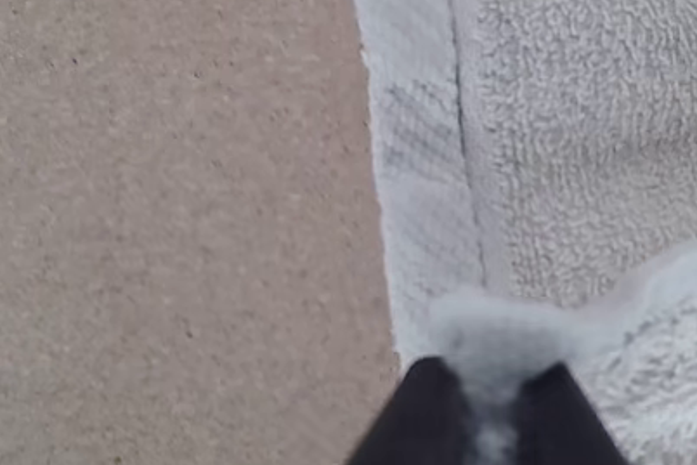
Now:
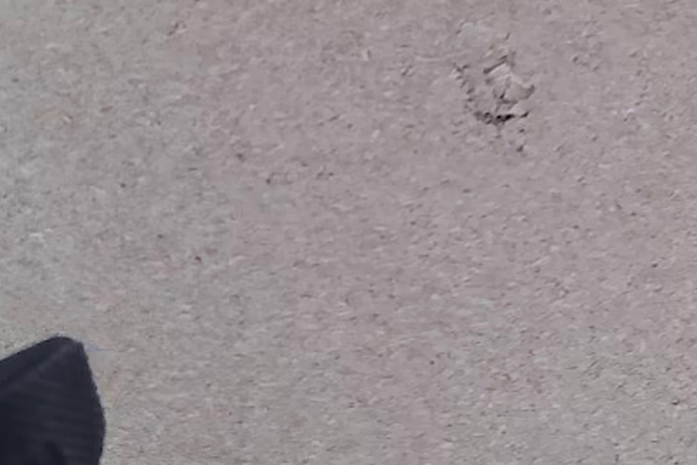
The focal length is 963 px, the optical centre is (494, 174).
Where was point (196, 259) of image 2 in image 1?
[73, 61]
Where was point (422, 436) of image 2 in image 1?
[274, 194]
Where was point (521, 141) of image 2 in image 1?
out of view
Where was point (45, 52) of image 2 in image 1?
out of view
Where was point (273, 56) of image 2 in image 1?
out of view
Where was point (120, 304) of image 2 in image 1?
[16, 113]
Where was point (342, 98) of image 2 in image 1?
out of view
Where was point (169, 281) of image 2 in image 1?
[53, 85]
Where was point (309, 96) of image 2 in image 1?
out of view
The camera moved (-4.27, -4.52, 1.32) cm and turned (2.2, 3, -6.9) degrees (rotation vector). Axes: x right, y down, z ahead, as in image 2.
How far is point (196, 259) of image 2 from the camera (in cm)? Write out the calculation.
Same point in image 1: (73, 61)
Lens distortion: too large to triangulate
Estimated depth ~ 17.4 cm
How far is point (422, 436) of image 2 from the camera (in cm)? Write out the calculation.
Same point in image 1: (274, 194)
Lens distortion: too large to triangulate
Estimated depth ~ 18.0 cm
